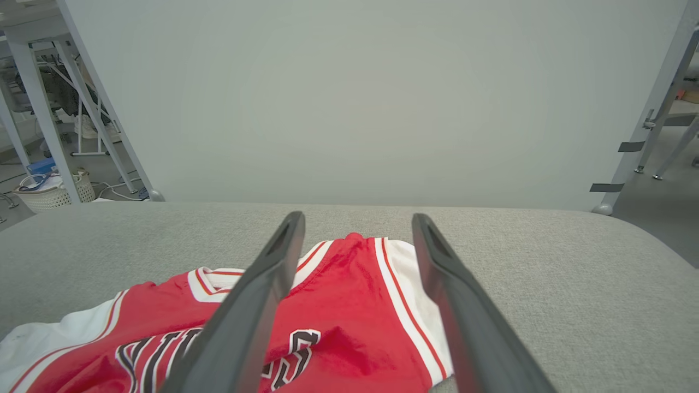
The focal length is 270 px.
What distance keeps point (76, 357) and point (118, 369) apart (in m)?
0.037

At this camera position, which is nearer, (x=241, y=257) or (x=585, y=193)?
(x=241, y=257)

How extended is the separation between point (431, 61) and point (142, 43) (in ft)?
2.010

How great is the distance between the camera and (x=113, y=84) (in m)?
0.632

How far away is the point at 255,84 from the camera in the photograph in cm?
56.6

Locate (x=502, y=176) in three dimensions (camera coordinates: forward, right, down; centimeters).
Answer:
(57.9, 33.7, -4.2)

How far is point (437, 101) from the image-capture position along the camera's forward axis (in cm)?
52.0

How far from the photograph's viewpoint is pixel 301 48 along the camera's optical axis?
1.681 ft

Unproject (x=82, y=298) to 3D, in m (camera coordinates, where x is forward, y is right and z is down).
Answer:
(0.281, -0.293, 0.113)

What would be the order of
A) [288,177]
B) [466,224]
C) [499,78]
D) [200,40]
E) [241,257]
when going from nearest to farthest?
1. [241,257]
2. [466,224]
3. [499,78]
4. [200,40]
5. [288,177]

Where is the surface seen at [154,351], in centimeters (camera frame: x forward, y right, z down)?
(18.3, -13.6, 11.0)

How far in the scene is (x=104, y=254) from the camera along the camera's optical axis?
0.345 m

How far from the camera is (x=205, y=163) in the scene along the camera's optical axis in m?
0.706

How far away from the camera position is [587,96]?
1.533 ft

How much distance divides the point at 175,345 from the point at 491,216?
39.3cm

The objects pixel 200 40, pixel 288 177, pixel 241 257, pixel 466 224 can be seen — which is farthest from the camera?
pixel 288 177

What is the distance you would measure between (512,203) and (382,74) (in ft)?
1.355

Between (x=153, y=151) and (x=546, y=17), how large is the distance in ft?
3.034

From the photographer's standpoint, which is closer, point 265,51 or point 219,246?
point 219,246

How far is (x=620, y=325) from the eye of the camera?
0.719ft

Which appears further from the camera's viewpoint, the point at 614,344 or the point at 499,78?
the point at 499,78

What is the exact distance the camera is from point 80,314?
261 mm

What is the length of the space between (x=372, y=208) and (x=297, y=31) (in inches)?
14.32
